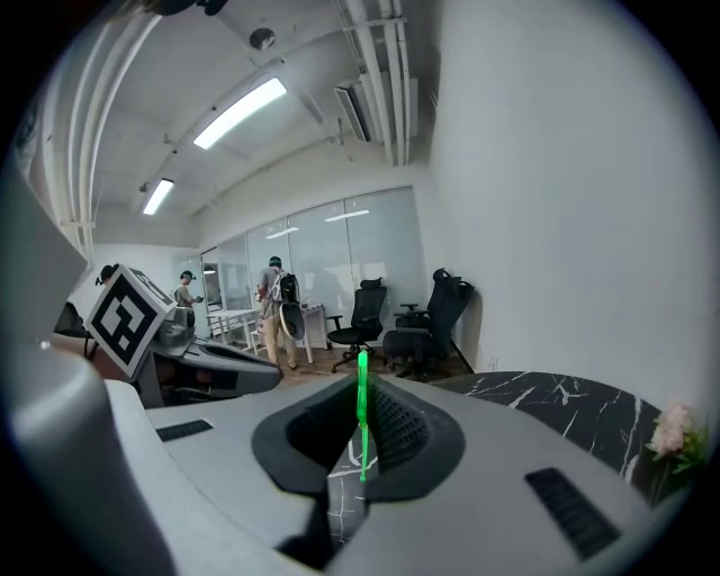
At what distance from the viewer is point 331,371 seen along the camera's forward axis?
2170mm

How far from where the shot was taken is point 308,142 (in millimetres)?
2335

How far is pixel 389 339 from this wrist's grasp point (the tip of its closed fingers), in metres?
1.569

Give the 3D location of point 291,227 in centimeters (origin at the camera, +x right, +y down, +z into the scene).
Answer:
(-130.6, -113.4, 287.0)

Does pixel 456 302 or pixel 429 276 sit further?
pixel 429 276

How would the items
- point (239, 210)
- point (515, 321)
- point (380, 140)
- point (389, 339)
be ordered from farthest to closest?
point (239, 210), point (380, 140), point (389, 339), point (515, 321)

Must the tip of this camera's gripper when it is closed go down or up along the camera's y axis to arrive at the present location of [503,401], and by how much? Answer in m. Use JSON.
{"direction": "down", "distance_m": 0.223}

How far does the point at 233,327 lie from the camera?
134.87 inches

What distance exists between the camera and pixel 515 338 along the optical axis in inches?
29.80

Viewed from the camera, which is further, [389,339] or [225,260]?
[225,260]

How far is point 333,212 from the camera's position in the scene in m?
2.695

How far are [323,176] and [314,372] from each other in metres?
3.217

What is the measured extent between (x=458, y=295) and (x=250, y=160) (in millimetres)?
4159

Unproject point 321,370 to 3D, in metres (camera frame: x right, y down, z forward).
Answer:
(-0.594, 1.143, 2.227)

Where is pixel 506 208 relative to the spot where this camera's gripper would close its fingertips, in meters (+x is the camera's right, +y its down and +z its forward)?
(0.779, -0.490, 0.595)

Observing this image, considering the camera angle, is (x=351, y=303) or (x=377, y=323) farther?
(x=351, y=303)

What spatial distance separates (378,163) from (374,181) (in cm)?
35.1

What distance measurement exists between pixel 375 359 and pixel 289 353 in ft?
4.299

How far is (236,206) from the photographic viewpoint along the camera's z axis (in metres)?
3.107

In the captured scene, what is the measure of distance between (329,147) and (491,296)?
3.432m

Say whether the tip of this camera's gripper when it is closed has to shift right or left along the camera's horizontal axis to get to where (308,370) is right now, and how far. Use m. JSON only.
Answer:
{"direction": "left", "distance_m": 0.781}

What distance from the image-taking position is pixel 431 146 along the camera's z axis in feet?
5.783

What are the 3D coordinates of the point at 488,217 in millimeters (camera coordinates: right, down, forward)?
(824, -474, 918)

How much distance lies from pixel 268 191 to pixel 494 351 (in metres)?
4.210

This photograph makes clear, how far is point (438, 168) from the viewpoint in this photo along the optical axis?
174.1 centimetres

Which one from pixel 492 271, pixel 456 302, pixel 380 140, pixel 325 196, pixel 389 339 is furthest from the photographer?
pixel 325 196

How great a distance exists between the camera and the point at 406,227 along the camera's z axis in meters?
2.479
